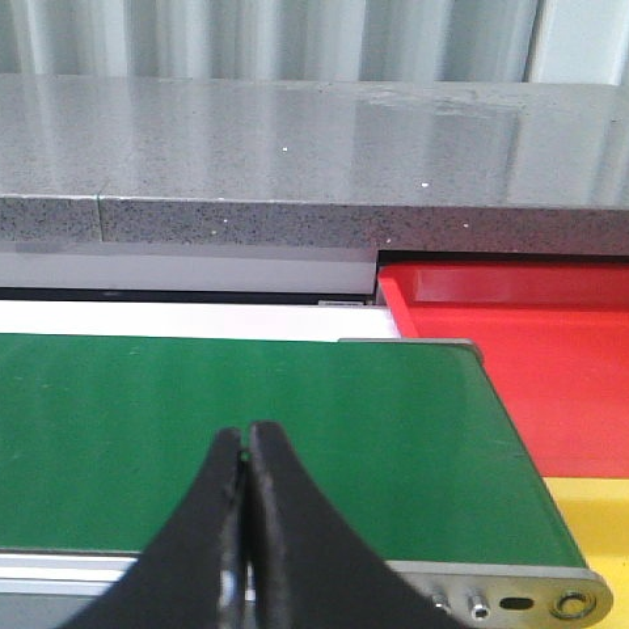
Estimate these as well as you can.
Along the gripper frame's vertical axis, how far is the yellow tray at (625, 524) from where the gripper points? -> 0.141m down
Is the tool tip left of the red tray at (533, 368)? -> Yep
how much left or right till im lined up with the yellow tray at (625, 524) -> 0.181m right
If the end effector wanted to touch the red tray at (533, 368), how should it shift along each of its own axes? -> 0.203m right / 0.138m down / 0.320m forward
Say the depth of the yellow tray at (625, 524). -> 0.313m
